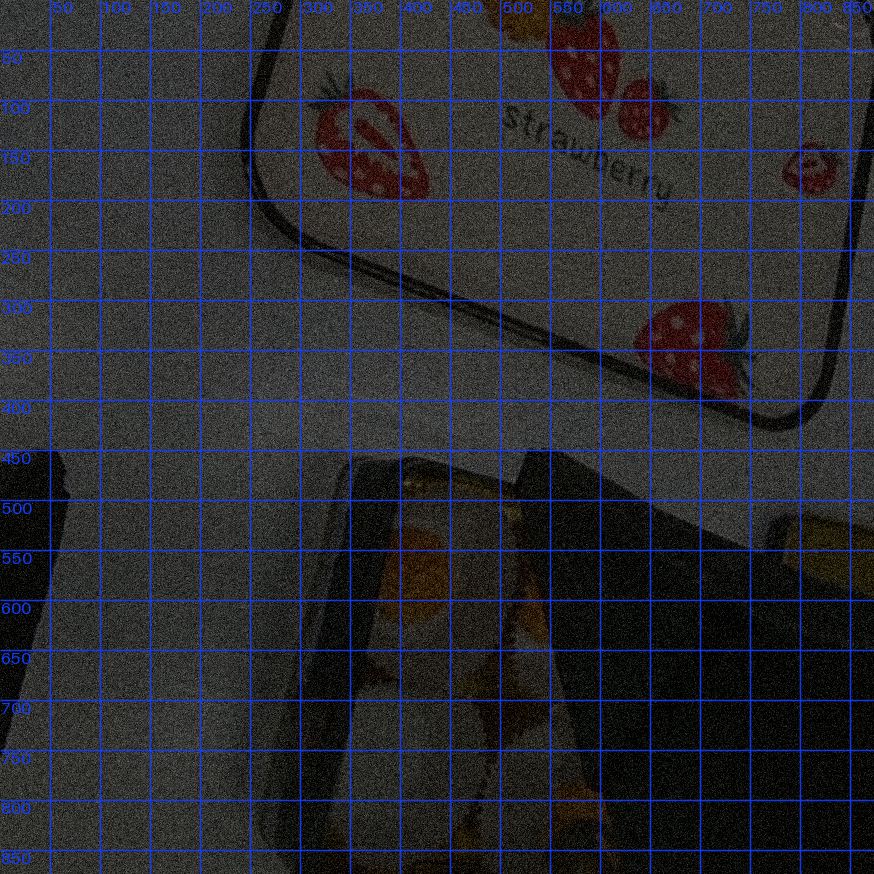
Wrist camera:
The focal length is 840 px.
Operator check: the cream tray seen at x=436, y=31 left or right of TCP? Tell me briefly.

From what I can see, right.

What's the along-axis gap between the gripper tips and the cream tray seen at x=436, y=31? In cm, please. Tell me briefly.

About 28.6 cm along the axis.

